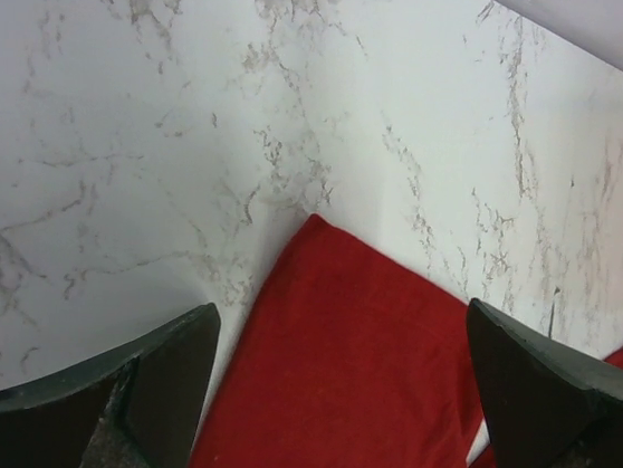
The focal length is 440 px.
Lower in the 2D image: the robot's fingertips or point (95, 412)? point (95, 412)
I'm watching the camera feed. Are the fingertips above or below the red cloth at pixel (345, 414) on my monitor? above
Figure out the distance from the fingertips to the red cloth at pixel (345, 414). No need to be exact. approx 8 cm
